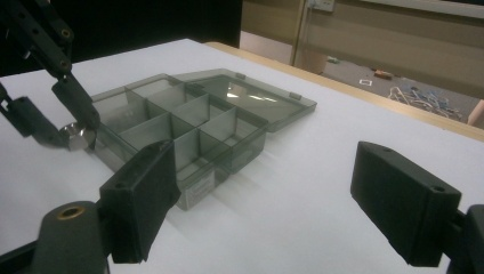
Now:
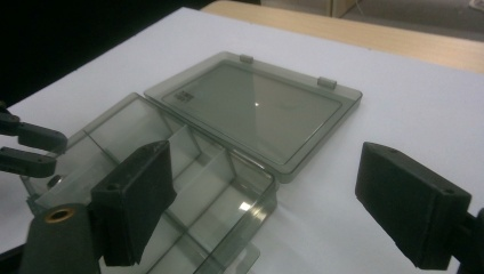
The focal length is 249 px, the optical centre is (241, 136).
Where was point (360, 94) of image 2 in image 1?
[316, 103]
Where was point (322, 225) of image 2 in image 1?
[290, 160]
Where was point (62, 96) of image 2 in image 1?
[83, 73]
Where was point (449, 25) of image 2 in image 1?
hidden
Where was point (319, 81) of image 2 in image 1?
[290, 94]
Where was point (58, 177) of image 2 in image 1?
[97, 113]
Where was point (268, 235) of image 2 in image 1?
[257, 162]
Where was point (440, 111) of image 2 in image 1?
[359, 119]
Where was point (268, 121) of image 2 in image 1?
[256, 110]
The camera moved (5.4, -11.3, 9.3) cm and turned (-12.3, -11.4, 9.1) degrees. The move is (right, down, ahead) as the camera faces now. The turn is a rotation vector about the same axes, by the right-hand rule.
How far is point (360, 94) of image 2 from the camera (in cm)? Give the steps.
Same point in image 1: (316, 103)
Lens distortion: small
Corrected for the turn = (316, 103) rotated by (12.3, 11.4, -9.1) degrees = (369, 23)
Shift in y = 23 - 94 = -71 px
Pixels from centre = 23 - 136 = -113 px
Depth = (focal length * move down - pixels from centre * move ahead) / shift = (249 * (-11.3) - (-113) * 9.3) / (-71) = (-2813.7 - (-1050.9)) / (-71) = -1762.8 / (-71) = 24.8 cm
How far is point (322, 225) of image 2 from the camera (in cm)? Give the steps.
Same point in image 1: (290, 160)
Lens distortion: small
Corrected for the turn = (290, 160) rotated by (12.3, 11.4, -9.1) degrees = (344, 93)
Shift in y = 93 - 225 = -132 px
Pixels from centre = 93 - 136 = -43 px
Depth = (focal length * move down - pixels from centre * move ahead) / shift = (249 * (-11.3) - (-43) * 9.3) / (-132) = (-2813.7 - (-399.9)) / (-132) = -2413.8 / (-132) = 18.3 cm
